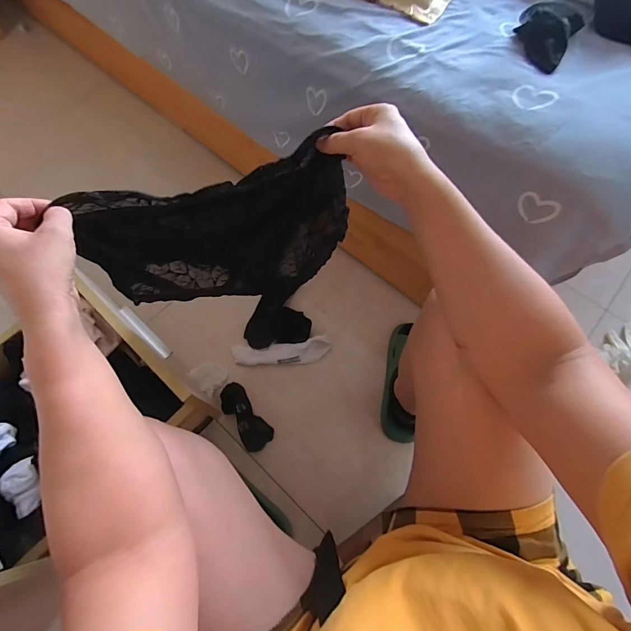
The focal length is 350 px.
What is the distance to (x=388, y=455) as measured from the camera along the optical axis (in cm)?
78.5

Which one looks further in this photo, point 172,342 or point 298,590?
point 172,342

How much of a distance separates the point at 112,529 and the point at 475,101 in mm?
586

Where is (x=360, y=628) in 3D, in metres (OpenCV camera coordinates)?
(0.031, 0.217, 0.246)

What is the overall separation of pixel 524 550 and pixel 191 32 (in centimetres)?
96.6

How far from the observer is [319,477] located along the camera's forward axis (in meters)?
0.75

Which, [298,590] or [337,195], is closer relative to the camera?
[298,590]

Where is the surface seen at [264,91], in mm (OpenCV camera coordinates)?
(-95, -420, 657)

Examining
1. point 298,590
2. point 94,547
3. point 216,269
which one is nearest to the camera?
point 94,547

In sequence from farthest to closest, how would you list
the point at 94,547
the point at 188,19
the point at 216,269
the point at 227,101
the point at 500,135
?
the point at 227,101, the point at 188,19, the point at 216,269, the point at 500,135, the point at 94,547

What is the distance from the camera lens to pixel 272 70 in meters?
0.60

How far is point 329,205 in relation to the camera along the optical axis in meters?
0.46

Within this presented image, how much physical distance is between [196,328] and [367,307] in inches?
15.89

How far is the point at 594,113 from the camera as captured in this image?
0.41 meters

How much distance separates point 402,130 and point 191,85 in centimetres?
72.4

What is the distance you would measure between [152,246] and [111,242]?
0.04m

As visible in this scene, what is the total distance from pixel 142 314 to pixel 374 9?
701mm

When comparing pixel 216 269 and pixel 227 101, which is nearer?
pixel 216 269

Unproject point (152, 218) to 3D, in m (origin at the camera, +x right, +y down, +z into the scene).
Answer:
(-0.185, -0.110, 0.401)

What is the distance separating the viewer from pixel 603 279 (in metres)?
0.90

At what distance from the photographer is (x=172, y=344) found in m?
0.78

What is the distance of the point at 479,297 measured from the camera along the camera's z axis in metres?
0.31

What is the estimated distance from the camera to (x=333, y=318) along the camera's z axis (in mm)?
856
